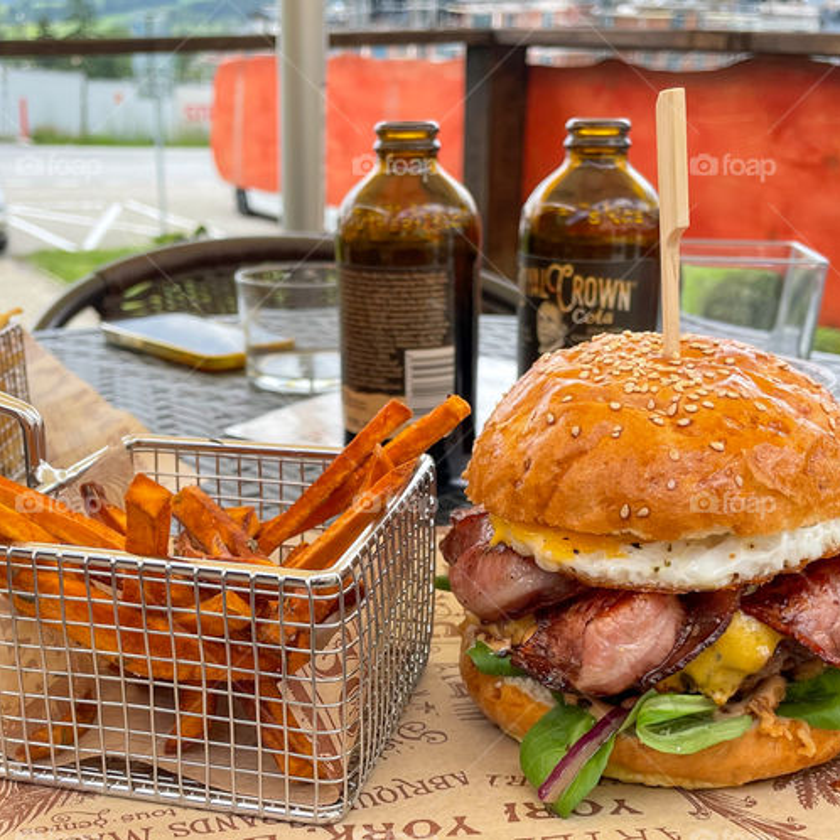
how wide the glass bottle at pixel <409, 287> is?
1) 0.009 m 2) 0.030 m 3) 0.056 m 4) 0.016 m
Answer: 3) 0.056 m
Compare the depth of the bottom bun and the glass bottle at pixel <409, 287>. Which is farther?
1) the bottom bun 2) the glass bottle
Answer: 2) the glass bottle
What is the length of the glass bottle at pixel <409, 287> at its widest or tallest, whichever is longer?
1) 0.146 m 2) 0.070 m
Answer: 1) 0.146 m
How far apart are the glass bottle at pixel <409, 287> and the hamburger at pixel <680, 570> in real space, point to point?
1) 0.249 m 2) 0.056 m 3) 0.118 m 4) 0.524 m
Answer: 1) 0.249 m
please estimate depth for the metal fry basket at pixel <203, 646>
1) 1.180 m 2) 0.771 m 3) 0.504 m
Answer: 3) 0.504 m
